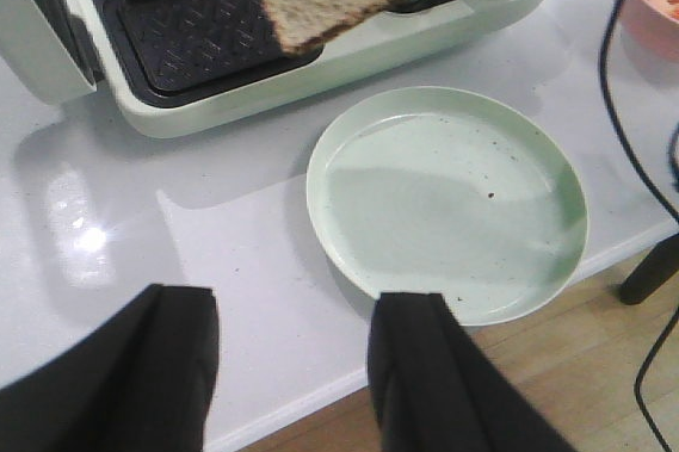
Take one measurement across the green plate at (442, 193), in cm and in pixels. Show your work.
Physical size: about 18.5 cm
Edges: (311, 161), (585, 244)
Size in pixels = sqrt((585 - 311)^2 + (244 - 161)^2) = 286 px
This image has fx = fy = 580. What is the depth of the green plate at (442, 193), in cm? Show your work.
Distance = focal length * physical size / size in pixels = 580 * 18.5 / 286 = 37.5 cm
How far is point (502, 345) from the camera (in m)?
1.179
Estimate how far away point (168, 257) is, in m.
0.385
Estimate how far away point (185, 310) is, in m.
0.105
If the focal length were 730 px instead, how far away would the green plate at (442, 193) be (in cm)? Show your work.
Distance = focal length * physical size / size in pixels = 730 * 18.5 / 286 = 47.2 cm
